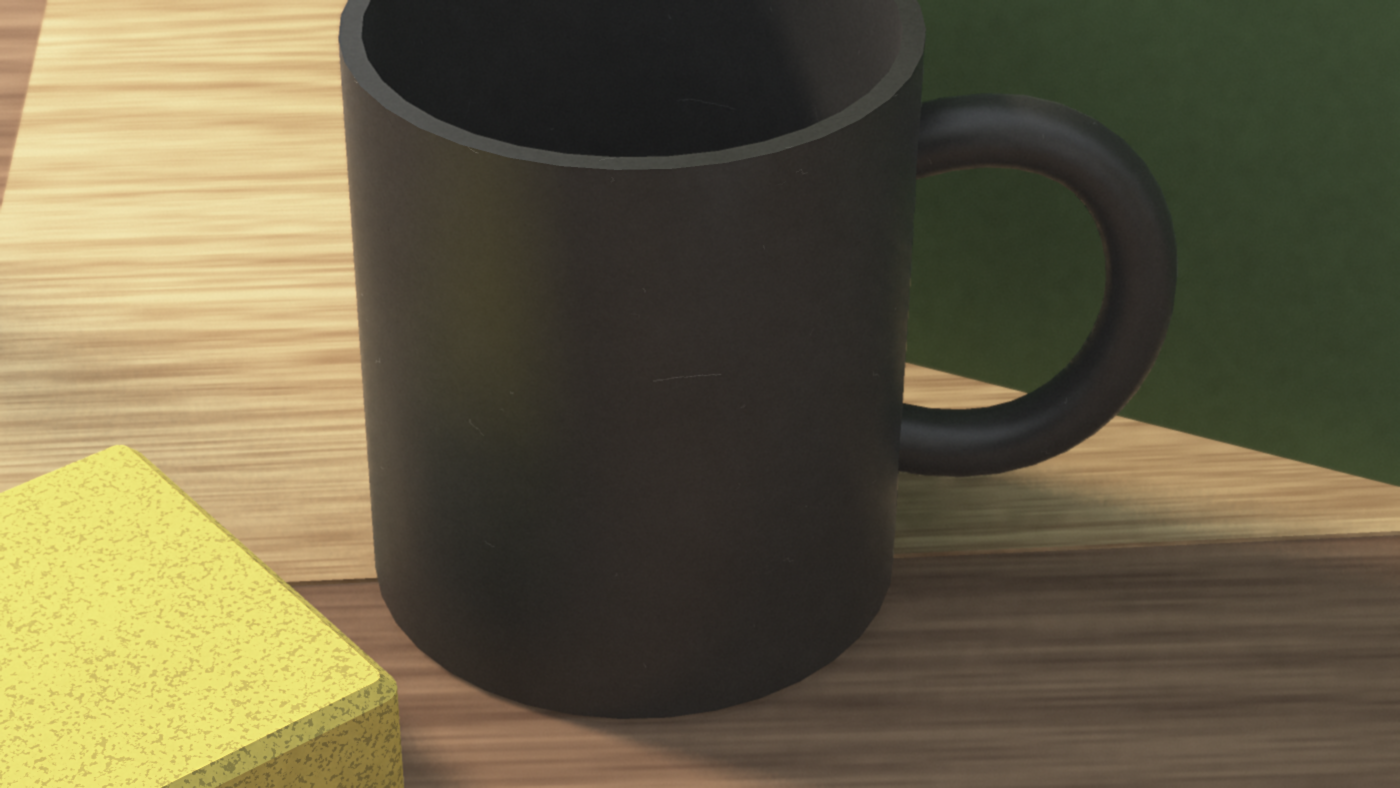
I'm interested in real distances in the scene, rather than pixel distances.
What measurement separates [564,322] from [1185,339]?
0.124 m

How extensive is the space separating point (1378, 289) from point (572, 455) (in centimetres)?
13.0

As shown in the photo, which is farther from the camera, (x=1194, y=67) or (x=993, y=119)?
(x=1194, y=67)

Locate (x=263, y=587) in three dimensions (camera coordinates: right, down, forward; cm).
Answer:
(-5.6, 2.5, 36.4)

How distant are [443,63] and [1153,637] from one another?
130 mm

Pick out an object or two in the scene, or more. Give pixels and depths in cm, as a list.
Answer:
- mug (679, 328): 35.5 cm

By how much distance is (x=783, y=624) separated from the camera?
0.389 metres

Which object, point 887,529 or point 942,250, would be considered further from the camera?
point 942,250

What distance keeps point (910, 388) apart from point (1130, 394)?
0.209 feet

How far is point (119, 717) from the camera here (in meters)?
0.343

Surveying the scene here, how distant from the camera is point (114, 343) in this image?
46.5 cm

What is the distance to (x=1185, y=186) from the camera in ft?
1.392

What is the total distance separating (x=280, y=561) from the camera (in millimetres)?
419

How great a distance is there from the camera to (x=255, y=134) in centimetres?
52.2

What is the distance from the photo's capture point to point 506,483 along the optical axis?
1.221 ft

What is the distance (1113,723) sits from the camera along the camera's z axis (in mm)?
392

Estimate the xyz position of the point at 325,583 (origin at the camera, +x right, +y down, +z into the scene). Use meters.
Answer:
(-0.055, 0.028, 0.416)

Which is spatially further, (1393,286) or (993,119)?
(1393,286)
